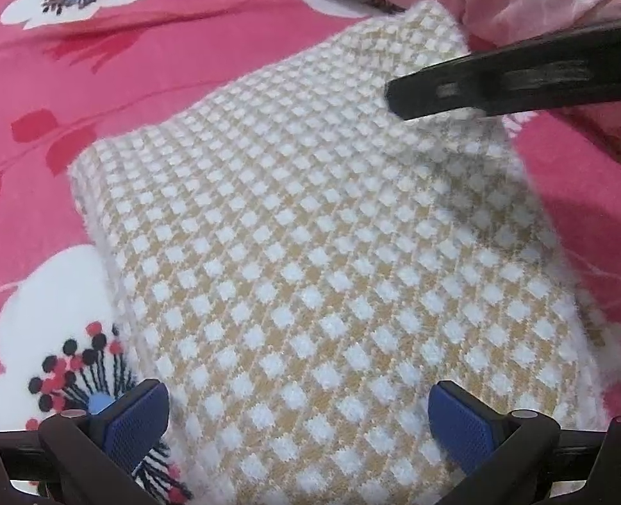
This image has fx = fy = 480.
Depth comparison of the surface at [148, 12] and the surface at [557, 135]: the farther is the surface at [148, 12].
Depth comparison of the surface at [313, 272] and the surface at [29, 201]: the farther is the surface at [29, 201].
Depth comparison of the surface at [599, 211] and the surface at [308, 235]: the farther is the surface at [599, 211].
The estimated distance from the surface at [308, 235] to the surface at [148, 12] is 35.8cm.
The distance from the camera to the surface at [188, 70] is 37.5cm.
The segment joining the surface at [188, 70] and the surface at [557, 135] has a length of 30.2cm.
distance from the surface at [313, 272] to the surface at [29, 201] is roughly 24.3cm
